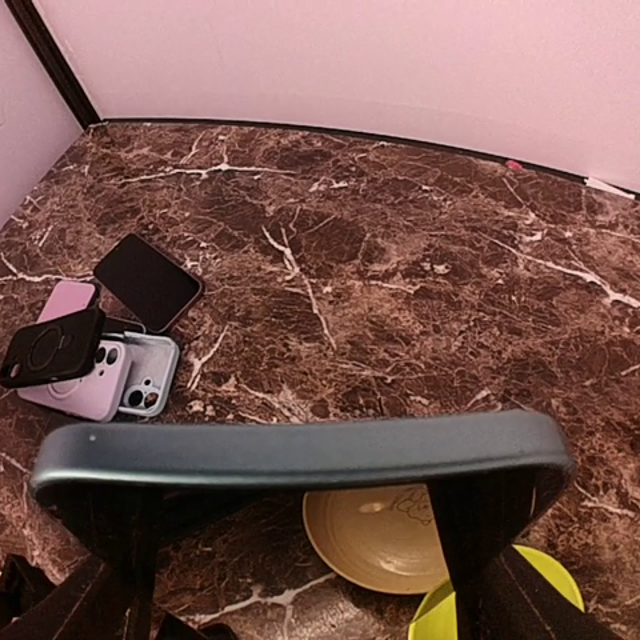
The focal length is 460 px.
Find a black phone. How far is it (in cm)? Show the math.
Location: (147, 280)
Opposite edges: (125, 304), (171, 258)
Apparent size = √((171 - 125)² + (304 - 258)²) = 65 px
Actual size ≈ 7.0 cm
Distance = focal length · actual size / apparent size = 460 · 7.0 / 65 = 49.5 cm
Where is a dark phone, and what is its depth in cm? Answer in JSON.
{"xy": [302, 455], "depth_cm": 5.1}
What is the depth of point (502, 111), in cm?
44.5
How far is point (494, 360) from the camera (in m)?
0.36
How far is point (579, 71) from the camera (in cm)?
35.7
